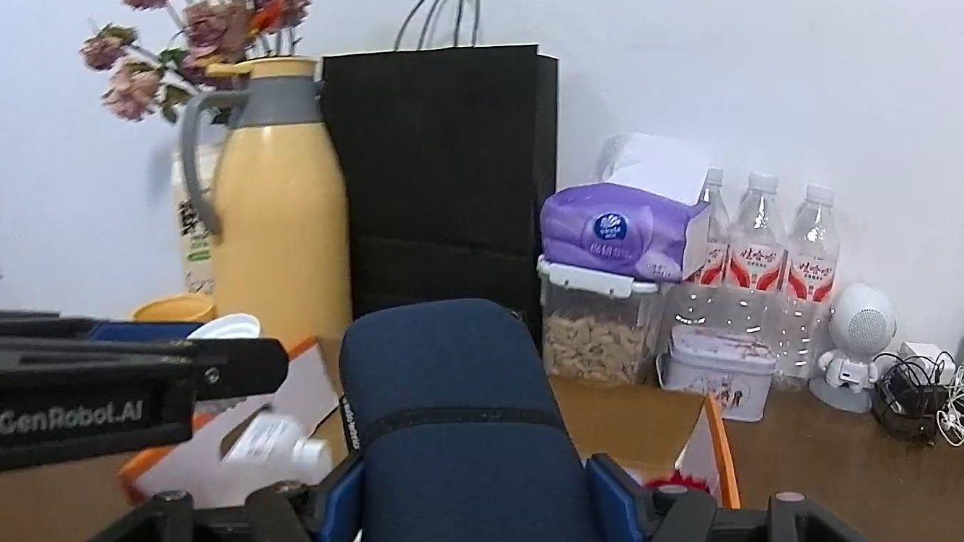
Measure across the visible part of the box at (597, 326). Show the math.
Actual span: about 11.2 cm
Edge pixels: (543, 315), (656, 339)
Apparent span = sqrt((656 - 543)^2 + (339 - 315)^2) = 116 px
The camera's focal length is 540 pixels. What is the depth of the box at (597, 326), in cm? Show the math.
Distance = focal length * actual span / apparent span = 540 * 11.2 / 116 = 52.1 cm
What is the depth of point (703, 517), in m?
0.083
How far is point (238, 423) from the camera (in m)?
0.351
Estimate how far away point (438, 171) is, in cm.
51.7
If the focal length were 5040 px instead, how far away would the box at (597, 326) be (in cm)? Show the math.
Distance = focal length * actual span / apparent span = 5040 * 11.2 / 116 = 486.6 cm
